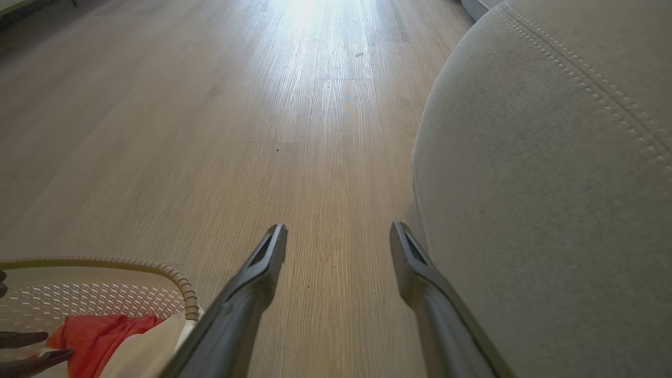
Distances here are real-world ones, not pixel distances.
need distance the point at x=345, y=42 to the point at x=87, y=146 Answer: ~85.1 cm
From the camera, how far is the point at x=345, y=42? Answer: ~95.9 cm
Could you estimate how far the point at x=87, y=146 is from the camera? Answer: ~60.4 cm
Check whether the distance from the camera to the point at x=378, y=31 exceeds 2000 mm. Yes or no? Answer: no
